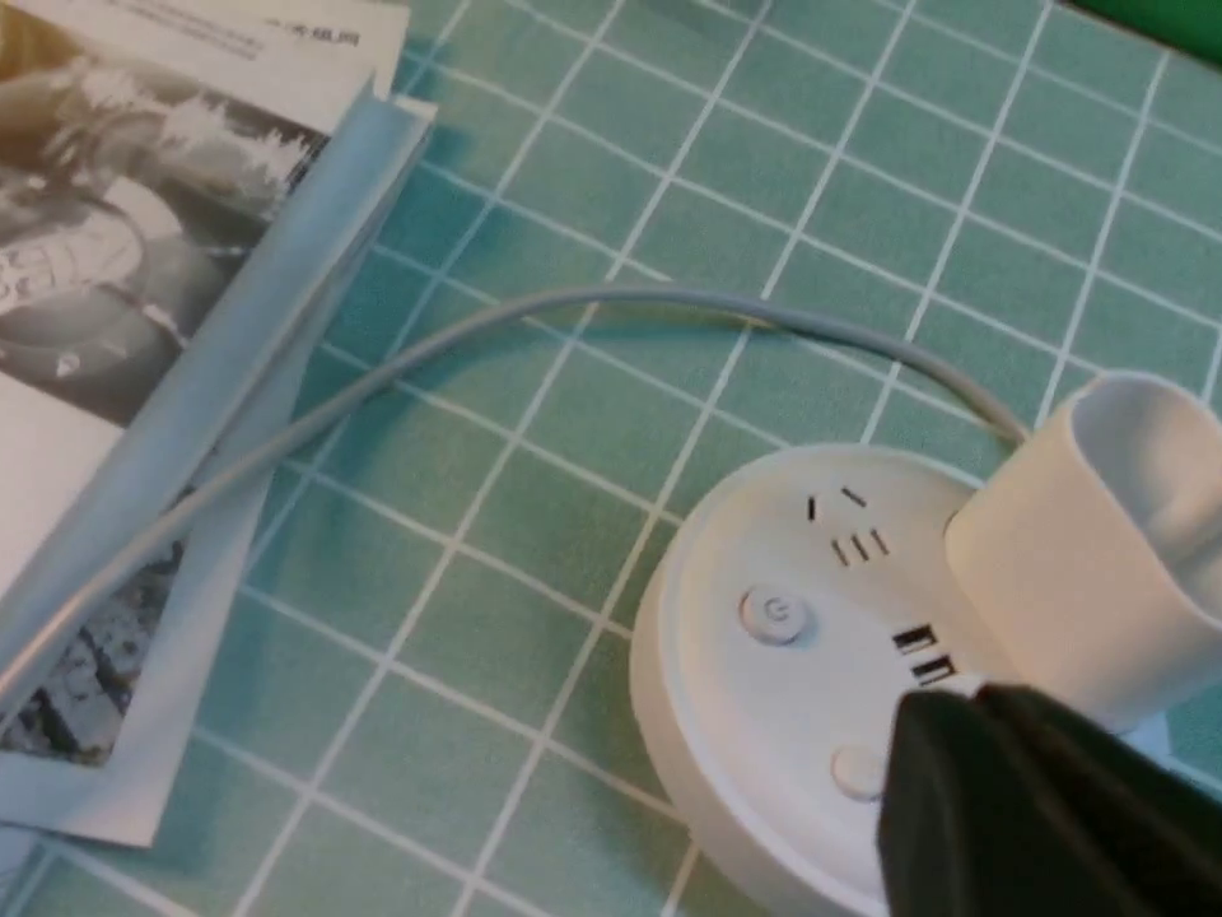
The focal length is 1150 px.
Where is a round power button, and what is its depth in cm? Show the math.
Location: (775, 615)
Edges: (740, 605), (806, 628)
Apparent span = √((806 − 740)² + (628 − 605)²) = 70 px
Actual span ≈ 1.8 cm
Depth = focal length × actual span / apparent span = 1150 × 1.8 / 70 = 29.6 cm
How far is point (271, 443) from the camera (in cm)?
32.9
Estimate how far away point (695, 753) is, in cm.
28.4
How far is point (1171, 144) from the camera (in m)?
0.425
